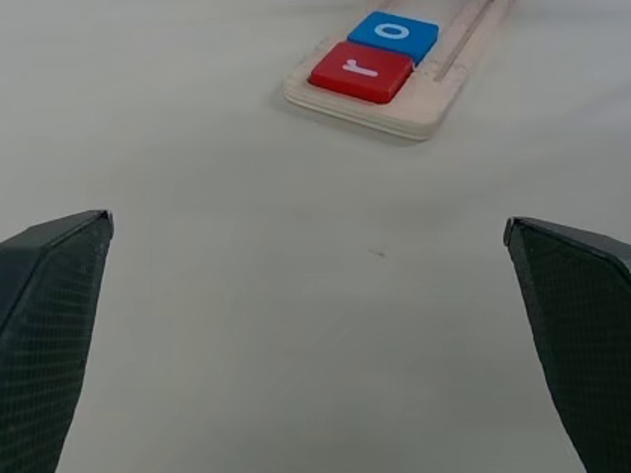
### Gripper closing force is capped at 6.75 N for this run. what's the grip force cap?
6.75 N

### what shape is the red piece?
It's a flat, roughly rectangular tile with rounded corners.

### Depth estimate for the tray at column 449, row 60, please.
254 mm

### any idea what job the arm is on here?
Probably placing letter tiles on a board

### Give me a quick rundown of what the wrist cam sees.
A pale, mostly empty tabletop with a light wooden board at the top edge, partly out of frame. The board holds a red tile and a blue tile with white characters on them. Two dark gripper fingers show at the left and right edges, with nothing held between them in view.

